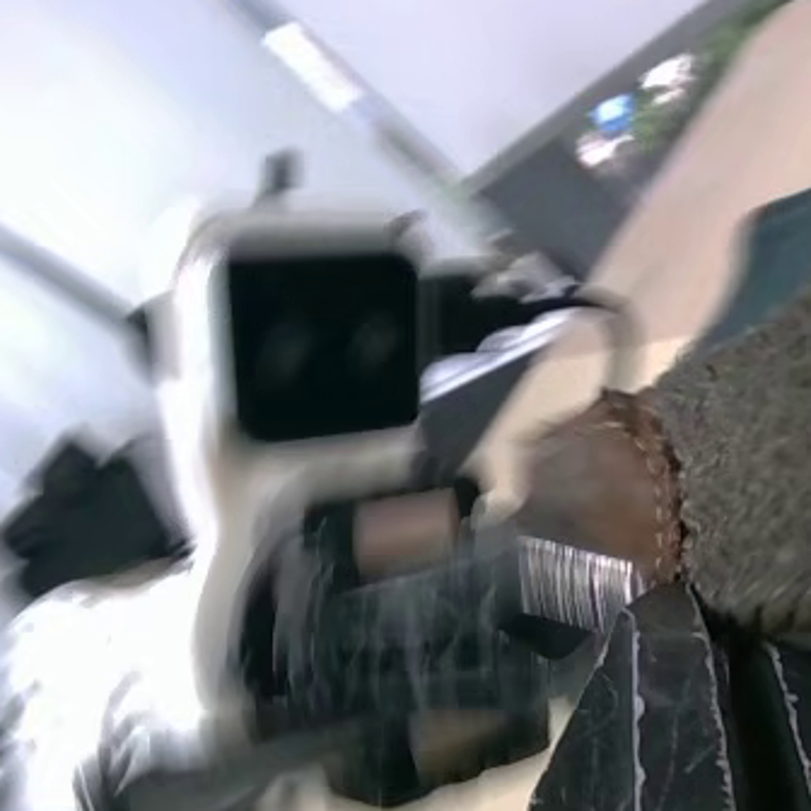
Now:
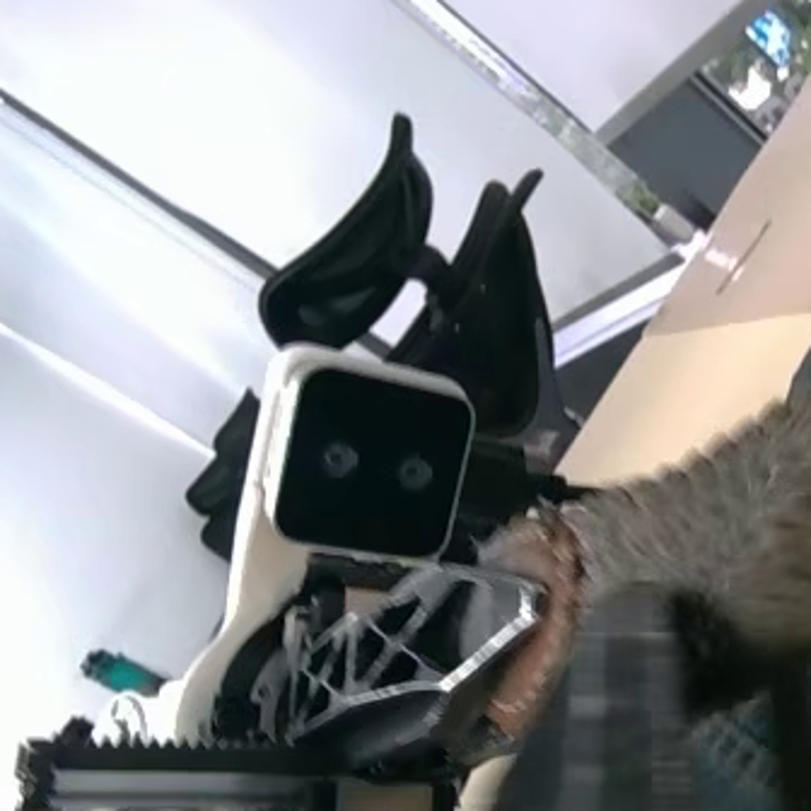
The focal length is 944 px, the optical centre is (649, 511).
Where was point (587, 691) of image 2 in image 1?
on the gripper
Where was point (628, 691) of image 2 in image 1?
on the gripper
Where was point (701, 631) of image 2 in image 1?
on the gripper
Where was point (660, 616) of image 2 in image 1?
on the gripper
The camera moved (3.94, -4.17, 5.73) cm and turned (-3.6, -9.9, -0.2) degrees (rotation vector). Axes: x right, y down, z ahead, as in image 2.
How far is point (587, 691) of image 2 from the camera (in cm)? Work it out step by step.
Match in image 1: it moves with the camera, so can't triangulate
Estimated depth ≈ 7.5 cm
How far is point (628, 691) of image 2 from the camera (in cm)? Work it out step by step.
Match in image 1: it moves with the camera, so can't triangulate
Estimated depth ≈ 7.4 cm
